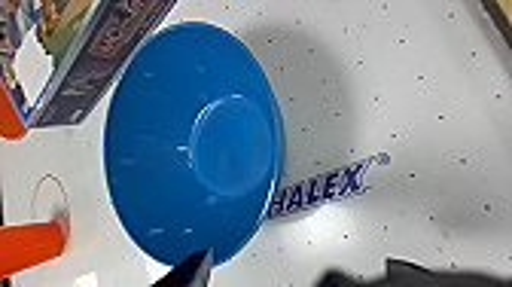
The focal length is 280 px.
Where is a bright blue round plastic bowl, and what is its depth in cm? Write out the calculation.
Location: (193, 132)
Opposite edges: (105, 143), (278, 143)
Size in the image = 278 - 105 = 173 px
Real size ≈ 14.4 cm
Depth = focal length · real size / size in the image = 280 · 14.4 / 173 = 23.3 cm
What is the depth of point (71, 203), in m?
0.390
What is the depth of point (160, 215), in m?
0.219
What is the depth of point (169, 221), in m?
0.216
